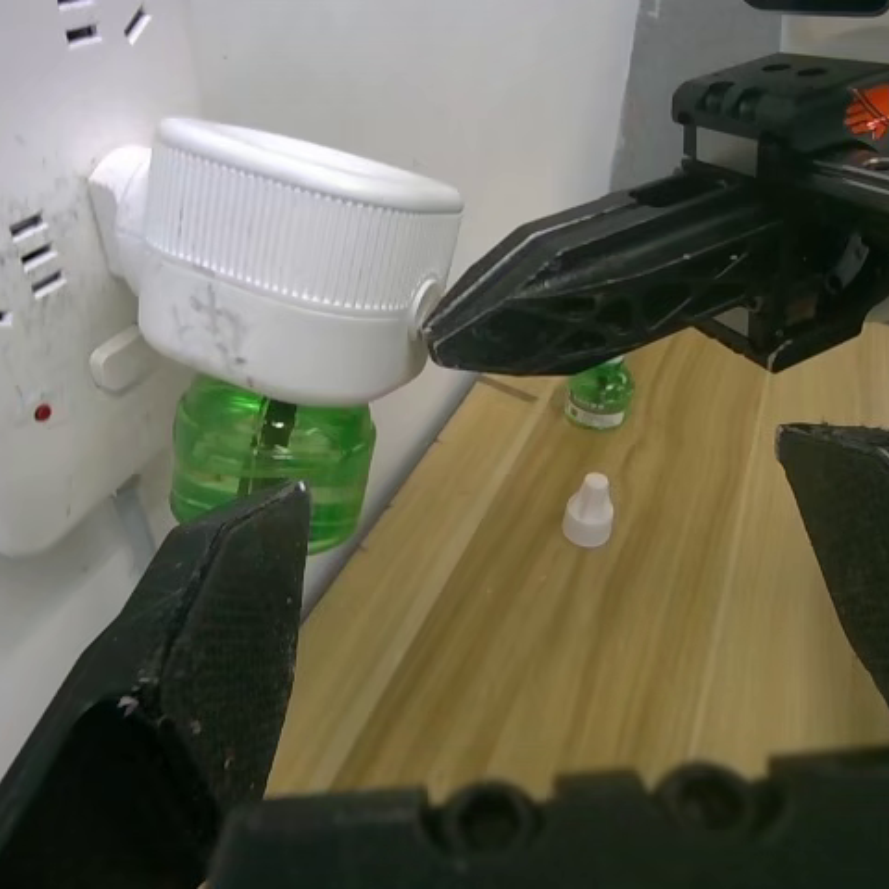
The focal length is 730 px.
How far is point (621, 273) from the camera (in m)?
0.129
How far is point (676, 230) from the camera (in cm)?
13.8
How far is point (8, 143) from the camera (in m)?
0.129
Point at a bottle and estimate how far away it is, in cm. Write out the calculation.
Location: (601, 393)
Edge pixels: (565, 413), (632, 386)
Apparent size = √((632 - 565)² + (413 - 386)²) = 72 px
Actual size ≈ 5.1 cm
Distance from the camera = focal length × actual size / apparent size = 730 × 5.1 / 72 = 51.7 cm
